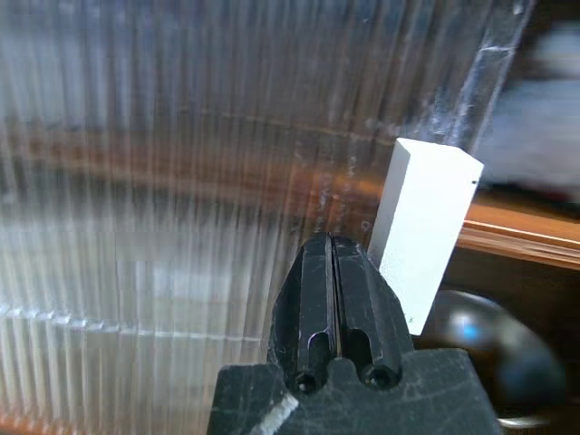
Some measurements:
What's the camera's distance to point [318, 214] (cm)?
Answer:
13.2 centimeters
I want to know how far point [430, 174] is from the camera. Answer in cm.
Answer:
9.2 centimeters
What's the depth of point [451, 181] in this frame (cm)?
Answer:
9.2 centimeters
